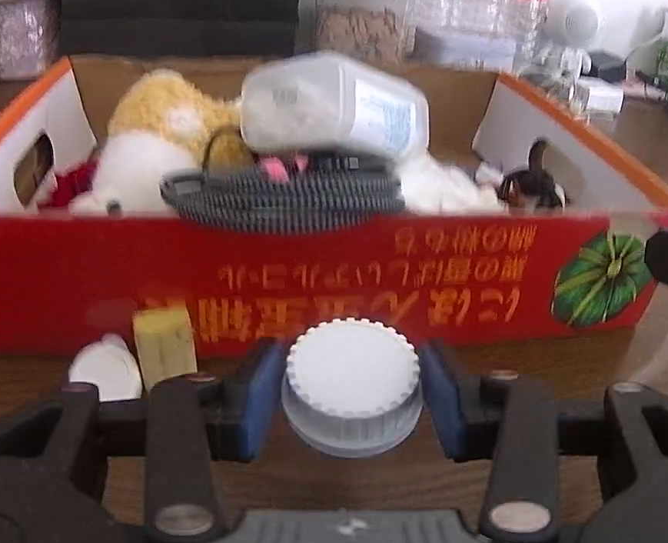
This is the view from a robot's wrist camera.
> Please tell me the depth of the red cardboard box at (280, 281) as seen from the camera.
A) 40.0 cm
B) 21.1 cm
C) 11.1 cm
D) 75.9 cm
B) 21.1 cm
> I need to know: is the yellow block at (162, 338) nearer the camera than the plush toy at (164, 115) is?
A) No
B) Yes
B) Yes
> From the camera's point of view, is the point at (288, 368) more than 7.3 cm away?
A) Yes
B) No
A) Yes
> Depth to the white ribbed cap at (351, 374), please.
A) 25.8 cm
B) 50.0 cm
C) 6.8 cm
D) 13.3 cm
D) 13.3 cm
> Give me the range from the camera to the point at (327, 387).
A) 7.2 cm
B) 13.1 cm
B) 13.1 cm
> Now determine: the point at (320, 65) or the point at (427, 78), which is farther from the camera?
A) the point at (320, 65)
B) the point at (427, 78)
B) the point at (427, 78)
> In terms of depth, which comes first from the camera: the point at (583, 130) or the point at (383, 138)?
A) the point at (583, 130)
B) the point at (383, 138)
B) the point at (383, 138)
